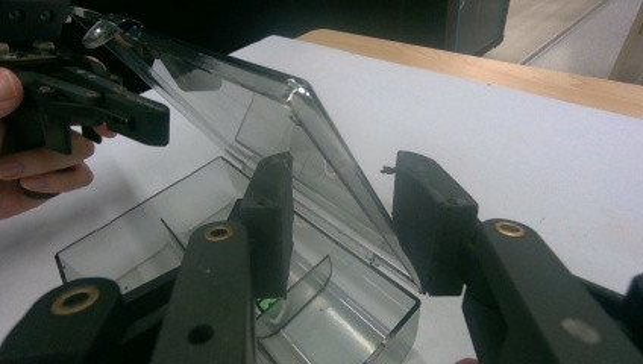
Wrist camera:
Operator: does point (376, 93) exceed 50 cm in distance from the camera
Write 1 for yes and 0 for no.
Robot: 0
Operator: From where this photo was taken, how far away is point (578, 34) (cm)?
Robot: 188.4
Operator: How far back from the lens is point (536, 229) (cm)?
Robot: 21.1
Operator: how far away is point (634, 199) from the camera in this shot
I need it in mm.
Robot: 216
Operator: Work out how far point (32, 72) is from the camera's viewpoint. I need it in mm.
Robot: 204
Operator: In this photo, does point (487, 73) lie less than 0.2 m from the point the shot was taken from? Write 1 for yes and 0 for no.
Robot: 0
